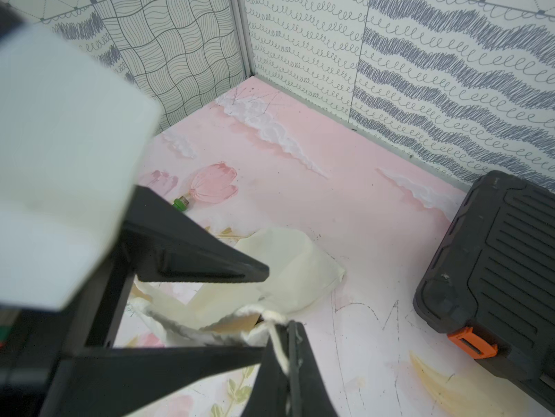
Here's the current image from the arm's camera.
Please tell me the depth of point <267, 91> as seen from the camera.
The distance between the lens and point <267, 91> is 698 mm.

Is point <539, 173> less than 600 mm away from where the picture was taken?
Yes.

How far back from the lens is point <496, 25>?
The camera is separated from point <496, 25> by 311 mm.

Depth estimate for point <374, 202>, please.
Along the camera's viewing axis, point <374, 202> is 466 mm out.

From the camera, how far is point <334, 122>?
Point <334, 122> appears at a camera distance of 596 mm.

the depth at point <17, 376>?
The camera sees point <17, 376> at a depth of 68 mm.

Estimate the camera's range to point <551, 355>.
In camera coordinates, point <551, 355> has a depth of 257 mm.

